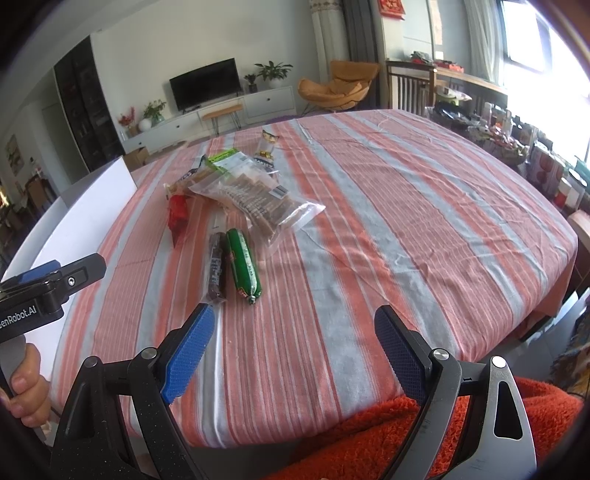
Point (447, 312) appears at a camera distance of 0.16 m.
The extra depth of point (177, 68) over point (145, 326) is 1.79 m.
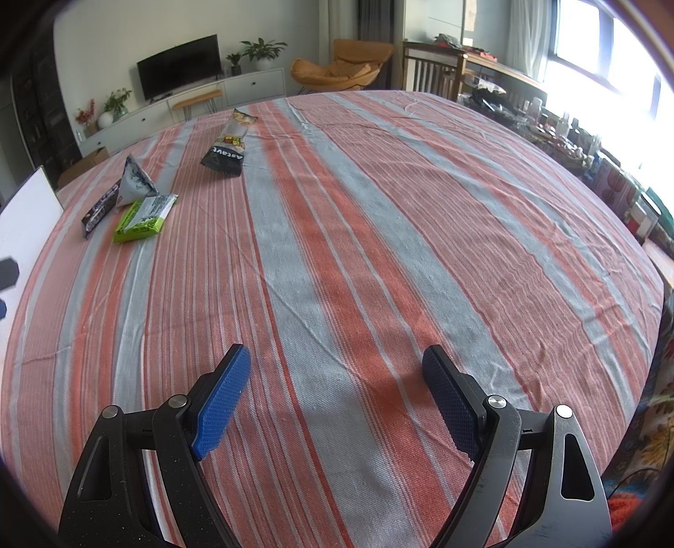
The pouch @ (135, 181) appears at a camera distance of 0.21 m.
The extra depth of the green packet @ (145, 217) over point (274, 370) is 0.07 m.
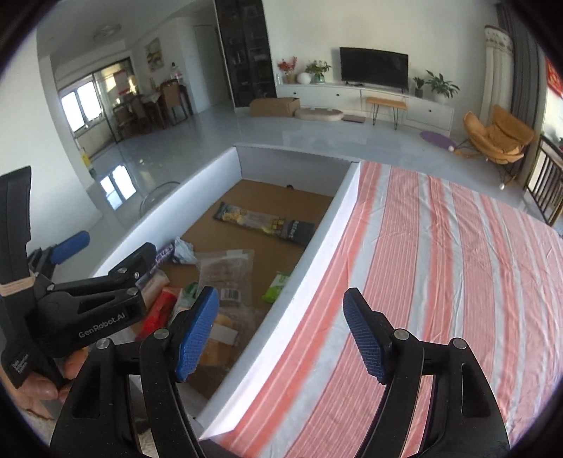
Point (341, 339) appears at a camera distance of 0.28 m.
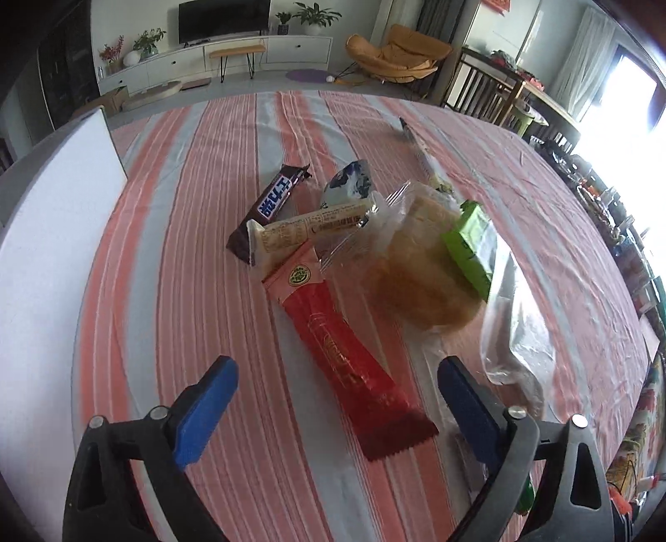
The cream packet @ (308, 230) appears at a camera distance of 0.17 m.
